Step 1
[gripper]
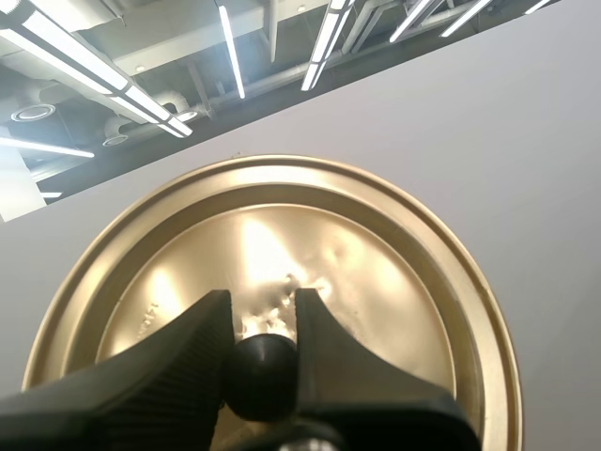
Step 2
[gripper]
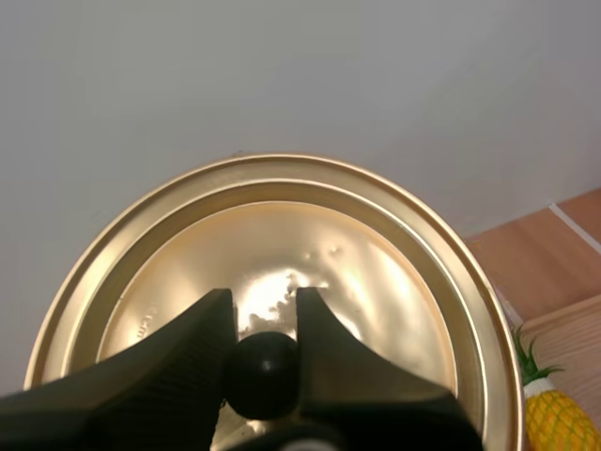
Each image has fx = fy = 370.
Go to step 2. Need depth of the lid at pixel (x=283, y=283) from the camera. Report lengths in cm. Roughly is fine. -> Looks like 16 cm.
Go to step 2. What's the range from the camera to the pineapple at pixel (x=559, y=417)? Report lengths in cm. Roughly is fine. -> It's roughly 33 cm from the lens.
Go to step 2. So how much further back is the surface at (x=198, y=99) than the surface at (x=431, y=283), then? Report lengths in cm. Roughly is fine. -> It's 12 cm farther away.
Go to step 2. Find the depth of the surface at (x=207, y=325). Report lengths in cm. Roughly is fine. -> About 10 cm.
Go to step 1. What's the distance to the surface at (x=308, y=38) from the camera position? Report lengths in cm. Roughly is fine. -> Roughly 440 cm.
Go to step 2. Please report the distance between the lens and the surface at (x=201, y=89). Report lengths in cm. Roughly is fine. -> It's 27 cm away.
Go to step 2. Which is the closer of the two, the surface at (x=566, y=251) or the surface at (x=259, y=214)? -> The surface at (x=259, y=214) sits closer.
